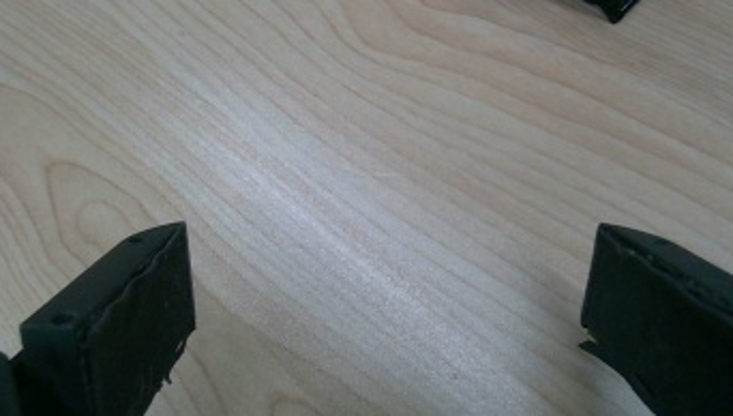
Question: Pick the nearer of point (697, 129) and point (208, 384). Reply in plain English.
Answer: Point (208, 384) is closest.

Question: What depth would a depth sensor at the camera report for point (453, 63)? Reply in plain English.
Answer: About 0.142 metres.

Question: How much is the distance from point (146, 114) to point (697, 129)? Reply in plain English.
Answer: I'd say 0.157 metres.

